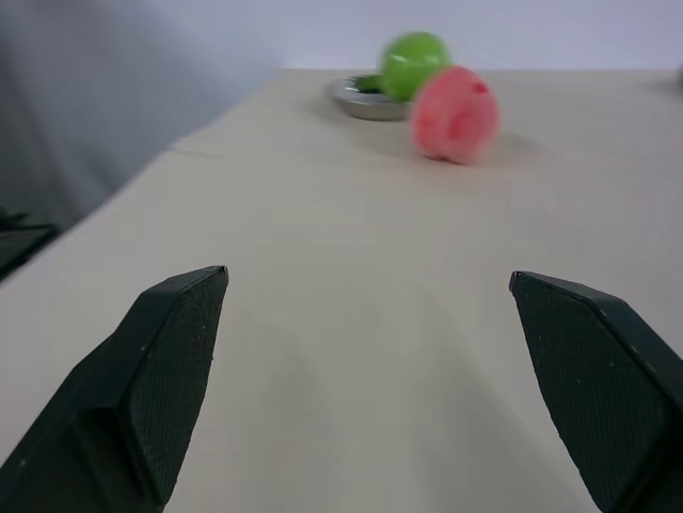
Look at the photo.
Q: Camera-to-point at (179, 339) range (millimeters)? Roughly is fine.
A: 74 mm
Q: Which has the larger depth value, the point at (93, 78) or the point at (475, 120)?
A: the point at (93, 78)
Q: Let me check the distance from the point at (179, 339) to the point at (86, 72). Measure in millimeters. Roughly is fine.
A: 960 mm
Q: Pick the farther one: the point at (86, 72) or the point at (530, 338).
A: the point at (86, 72)
